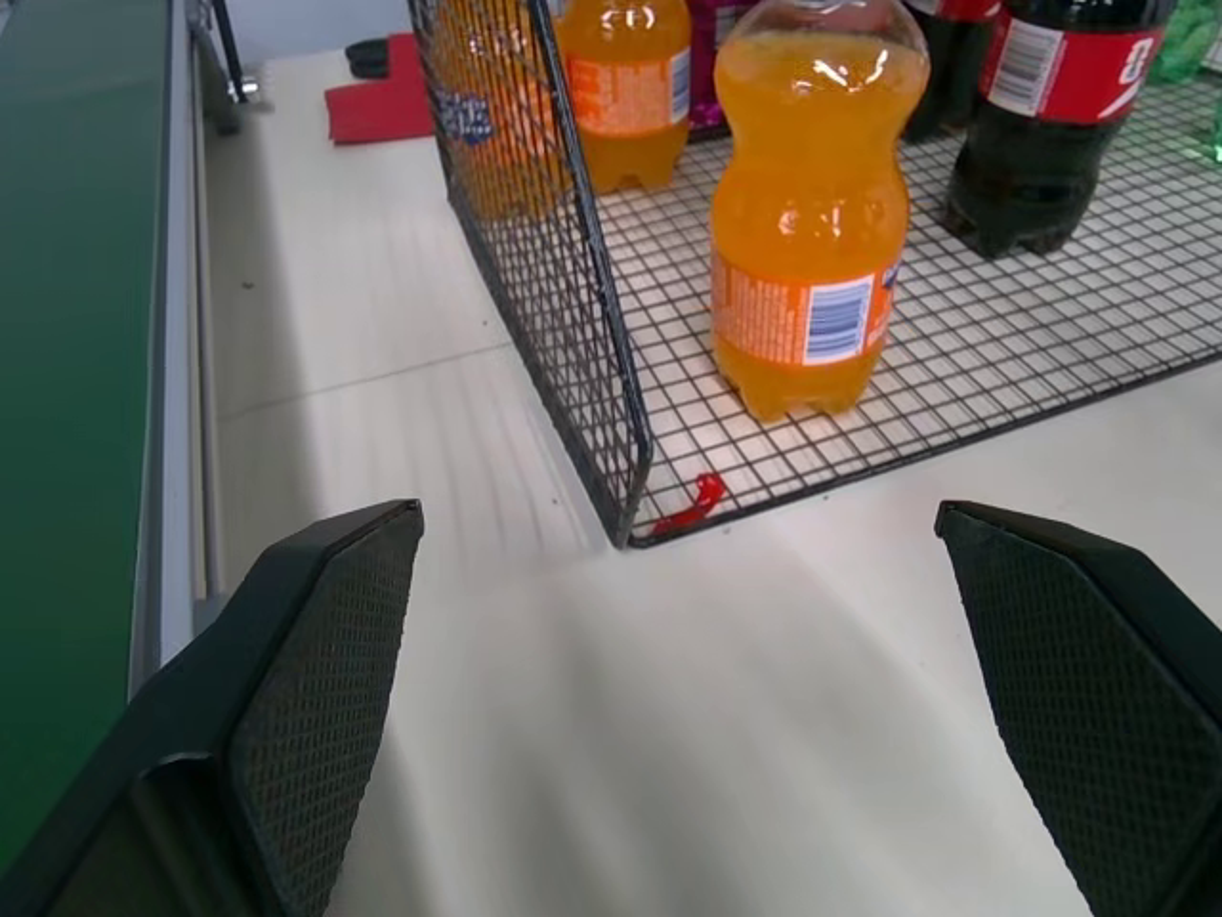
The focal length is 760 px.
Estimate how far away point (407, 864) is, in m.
0.182
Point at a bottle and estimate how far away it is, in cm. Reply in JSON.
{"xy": [821, 77], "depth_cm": 20.1}
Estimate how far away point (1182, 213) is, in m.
0.366
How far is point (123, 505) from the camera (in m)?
0.164
